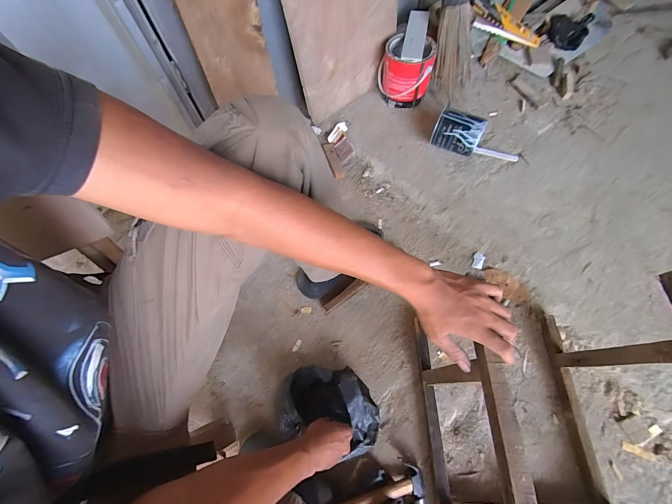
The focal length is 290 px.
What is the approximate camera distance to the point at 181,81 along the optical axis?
2.534 ft

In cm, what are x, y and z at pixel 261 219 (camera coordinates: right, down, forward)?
(-6.9, -3.0, 26.9)

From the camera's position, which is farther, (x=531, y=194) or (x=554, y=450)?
(x=531, y=194)

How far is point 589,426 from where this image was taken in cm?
61.2

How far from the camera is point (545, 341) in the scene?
669mm

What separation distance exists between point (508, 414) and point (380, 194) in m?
0.661

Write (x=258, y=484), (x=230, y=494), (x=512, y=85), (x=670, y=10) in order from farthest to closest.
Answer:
(x=670, y=10), (x=512, y=85), (x=258, y=484), (x=230, y=494)

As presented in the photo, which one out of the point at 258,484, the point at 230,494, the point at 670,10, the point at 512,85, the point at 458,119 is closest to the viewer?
the point at 230,494

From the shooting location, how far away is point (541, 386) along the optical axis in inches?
25.54

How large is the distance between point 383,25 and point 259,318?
95.8cm

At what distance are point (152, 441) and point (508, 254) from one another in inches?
31.46

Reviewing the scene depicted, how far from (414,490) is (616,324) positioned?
576mm

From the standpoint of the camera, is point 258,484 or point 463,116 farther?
point 463,116

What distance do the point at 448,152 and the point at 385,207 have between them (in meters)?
0.261

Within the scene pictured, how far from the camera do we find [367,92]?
1.019 meters

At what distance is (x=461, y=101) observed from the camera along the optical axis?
3.177 ft

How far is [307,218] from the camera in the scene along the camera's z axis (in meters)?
0.282

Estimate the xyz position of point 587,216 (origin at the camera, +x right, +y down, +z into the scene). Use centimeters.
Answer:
(67.9, -9.7, 78.6)

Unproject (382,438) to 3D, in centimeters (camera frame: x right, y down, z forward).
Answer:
(9.8, 39.6, 61.8)

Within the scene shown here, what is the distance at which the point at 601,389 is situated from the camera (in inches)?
25.00

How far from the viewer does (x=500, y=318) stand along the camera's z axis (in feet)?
1.214

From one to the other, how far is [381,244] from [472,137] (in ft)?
2.124

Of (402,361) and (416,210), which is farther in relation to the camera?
(416,210)
